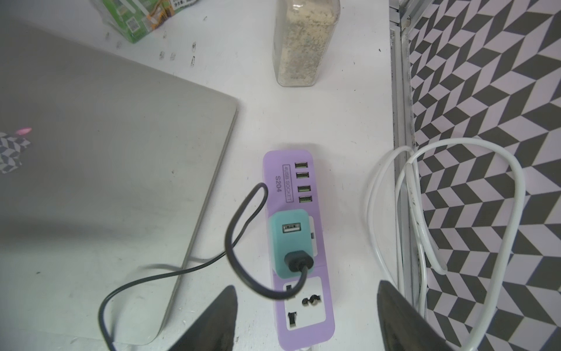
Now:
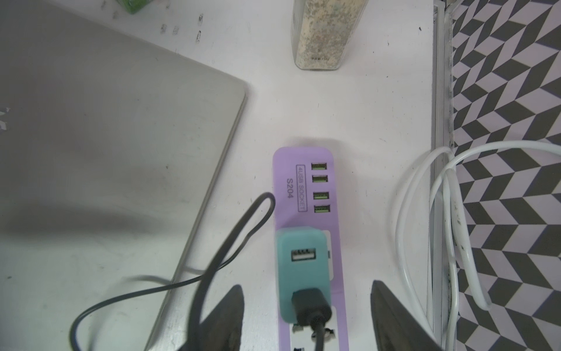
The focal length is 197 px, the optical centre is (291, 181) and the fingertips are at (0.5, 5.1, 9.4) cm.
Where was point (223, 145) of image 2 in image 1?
[219, 152]
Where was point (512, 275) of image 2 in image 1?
[462, 246]
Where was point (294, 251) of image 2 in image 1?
[284, 225]
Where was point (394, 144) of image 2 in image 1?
[363, 145]
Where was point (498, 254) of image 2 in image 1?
[452, 231]
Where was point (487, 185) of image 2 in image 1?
[441, 175]
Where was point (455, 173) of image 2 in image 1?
[415, 167]
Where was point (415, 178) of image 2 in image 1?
[381, 171]
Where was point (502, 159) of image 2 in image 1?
[450, 153]
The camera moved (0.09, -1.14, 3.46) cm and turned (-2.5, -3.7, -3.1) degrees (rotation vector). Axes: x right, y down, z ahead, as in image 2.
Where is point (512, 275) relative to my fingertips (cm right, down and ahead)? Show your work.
Match in image 1: (462, 246)
Lens distortion: small
With the camera's turn undone = (462, 246) rotated by (2.5, 3.7, 3.1) degrees = (479, 250)
Disparity in x = 479 - 512 = -33 px
Pixels from centre = 479 - 291 = 188 px
Depth = (focal length · move right - pixels from centre · move ahead) / disparity = (197 · 0.09 - 188 · 3.46) / (-33) = (17.73 - 650.48) / (-33) = -632.75 / (-33) = 19.2 cm
Right of the camera ≈ 21.6 cm
Down from the camera ≈ 8.6 cm
From the fingertips = (right, down, depth) - fingertips = (21.6, 8.6, 19.2) - (0.5, 5.1, 9.4) = (21.1, 3.5, 9.8) cm
Between the fingers? no
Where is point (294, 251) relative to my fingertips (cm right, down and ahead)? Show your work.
Match in image 1: (284, 225)
Lens distortion: small
With the camera's turn undone = (284, 225) rotated by (2.5, 3.7, 3.1) degrees = (295, 216)
Disparity in y = 216 - 251 = -35 px
Pixels from centre = 216 - 181 = 35 px
Depth = (focal length · move down - pixels from centre · move ahead) / disparity = (197 · (-1.14) - 35 · 3.46) / (-35) = (-224.58 - 121.1) / (-35) = -345.68 / (-35) = 9.9 cm
Right of the camera ≈ 0.1 cm
Down from the camera ≈ 3.3 cm
From the fingertips = (right, down, depth) - fingertips = (0.1, 3.3, 9.9) - (0.5, 5.1, 9.4) = (-0.4, -1.8, 0.5) cm
Between the fingers? maybe
